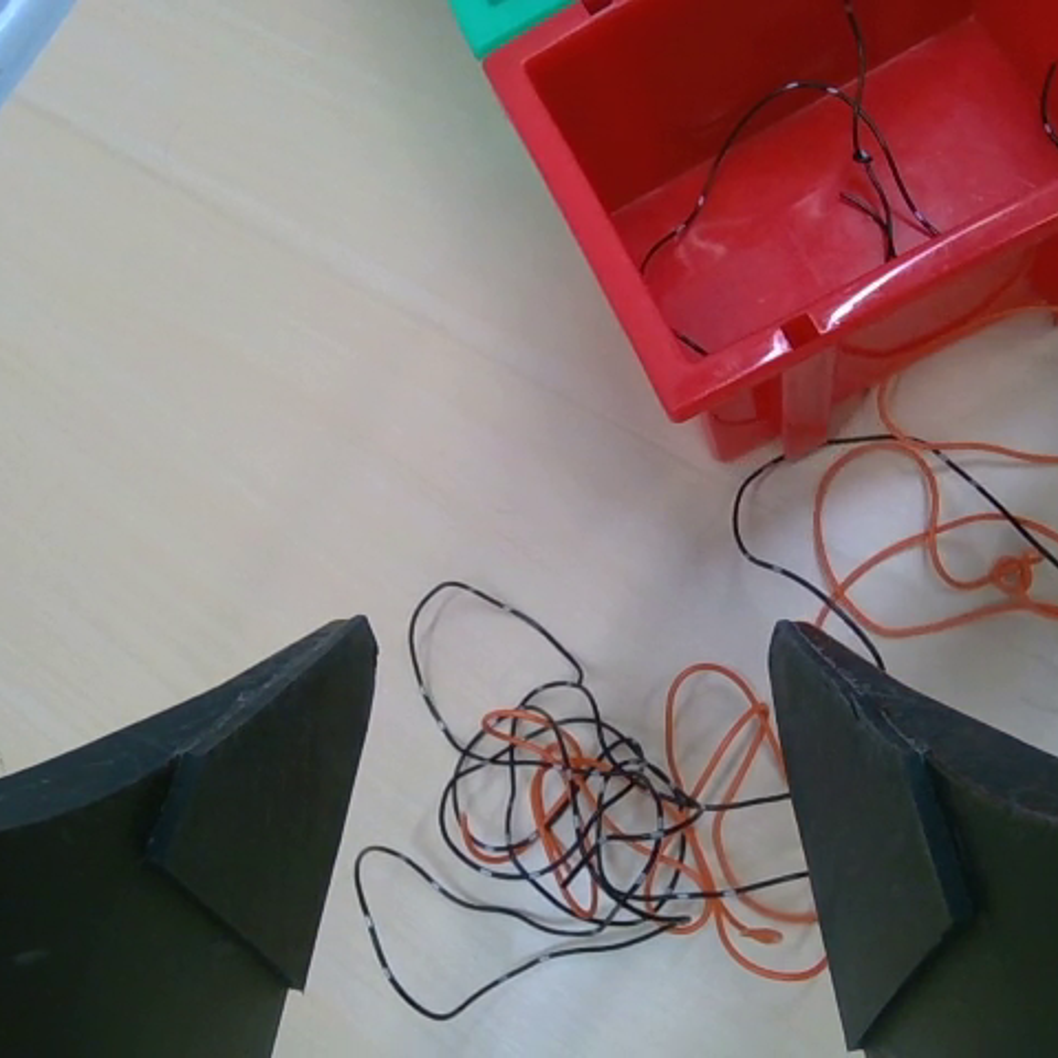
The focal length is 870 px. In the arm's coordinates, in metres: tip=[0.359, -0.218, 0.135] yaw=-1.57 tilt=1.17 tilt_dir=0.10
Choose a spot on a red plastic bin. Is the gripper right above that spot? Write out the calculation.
Red plastic bin: pixel (624, 93)
Going straight down, the gripper lands at: (683, 695)
Gap right in the picture ~ -0.001 m
Gap up in the picture ~ 0.169 m
Picture right, in the arm's axes = (cos(yaw), sin(yaw)) = (cos(-1.57), sin(-1.57)) = (0.001, -1.000)
Picture up, in the arm's axes = (-sin(yaw), cos(yaw)) = (1.000, 0.001)
Move = gap right * picture right + gap up * picture up = -0.001 * (0.001, -1.000) + 0.169 * (1.000, 0.001) = (0.169, 0.001) m
Target = tip + move = (0.359, -0.218) + (0.169, 0.001) = (0.528, -0.217) m
Distance to move = sqrt(0.169**2 + 0.001**2) = 0.169 m
Lined up (within 0.02 m)? 0.169 >= 0.02, so no
